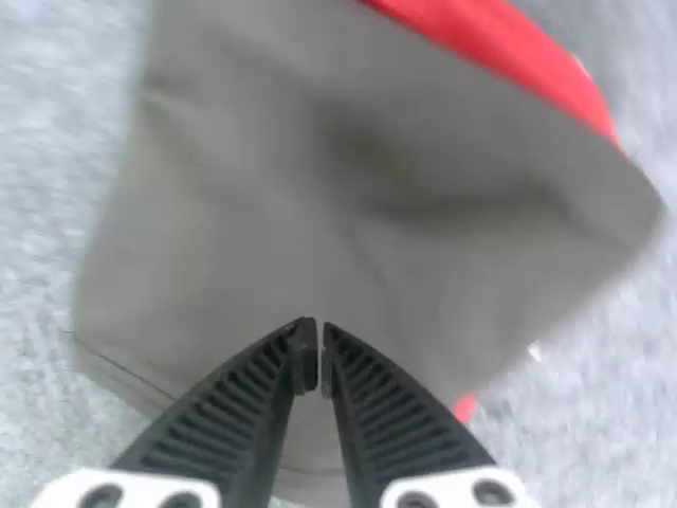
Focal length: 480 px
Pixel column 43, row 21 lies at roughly 188 millimeters from the camera.
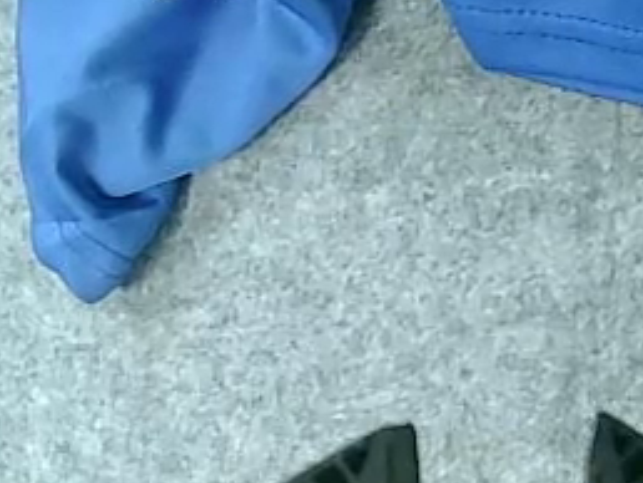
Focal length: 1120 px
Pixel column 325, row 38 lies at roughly 300 millimeters from the camera.
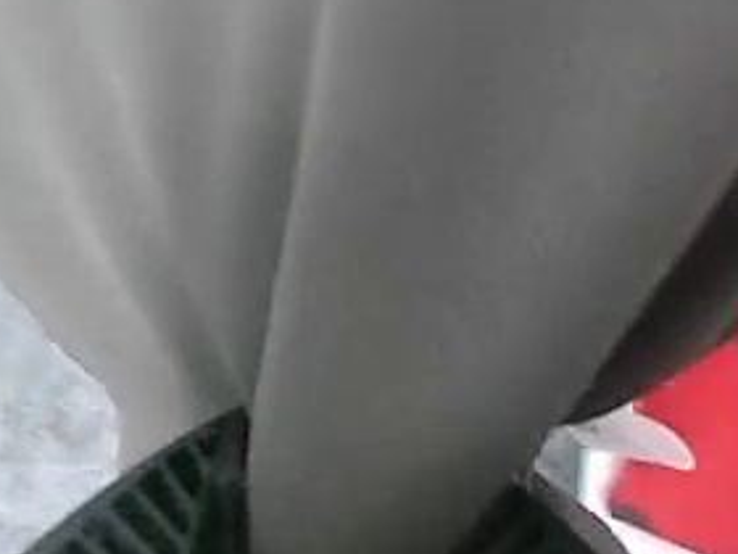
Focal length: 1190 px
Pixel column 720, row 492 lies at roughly 242 millimeters from the camera.
